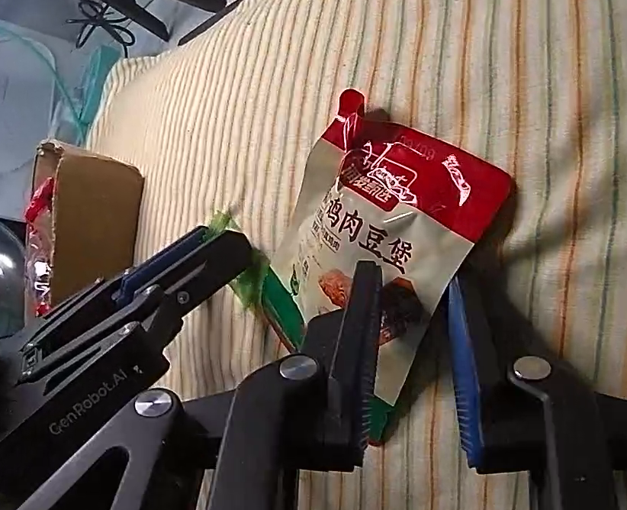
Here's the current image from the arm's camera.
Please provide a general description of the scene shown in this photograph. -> Black robotic grippers with blue pads are positioned around a red-and-cream food pouch bearing Chinese characters. The pouch rests on a striped fabric surface. A brown cardboard box stands at the left, and dark cables are visible in the background.
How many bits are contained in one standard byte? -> Eight bits.
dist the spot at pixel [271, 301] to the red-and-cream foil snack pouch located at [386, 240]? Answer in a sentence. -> The distance from the spot at pixel [271, 301] to the red-and-cream foil snack pouch located at [386, 240] is 7.0 centimeters.
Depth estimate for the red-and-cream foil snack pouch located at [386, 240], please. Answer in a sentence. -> The depth of the red-and-cream foil snack pouch located at [386, 240] is 12.6 centimeters.
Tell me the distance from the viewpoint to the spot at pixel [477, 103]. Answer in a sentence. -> The distance between the lens and the spot at pixel [477, 103] is 12.2 centimeters.
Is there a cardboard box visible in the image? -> Yes, at the left side.
